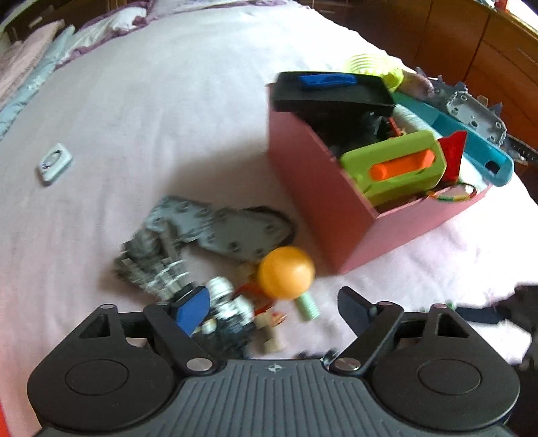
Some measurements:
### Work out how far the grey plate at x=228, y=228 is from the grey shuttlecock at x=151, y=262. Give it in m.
~0.073 meters

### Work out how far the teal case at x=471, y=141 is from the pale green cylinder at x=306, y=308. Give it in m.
~0.209 meters

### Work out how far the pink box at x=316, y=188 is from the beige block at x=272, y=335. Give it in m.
~0.119 meters

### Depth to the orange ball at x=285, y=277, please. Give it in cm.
It's about 16.9 centimeters away.

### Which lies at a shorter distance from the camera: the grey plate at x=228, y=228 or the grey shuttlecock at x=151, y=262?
The grey shuttlecock is in front.

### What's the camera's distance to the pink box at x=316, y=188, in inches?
Its depth is about 7.6 inches.

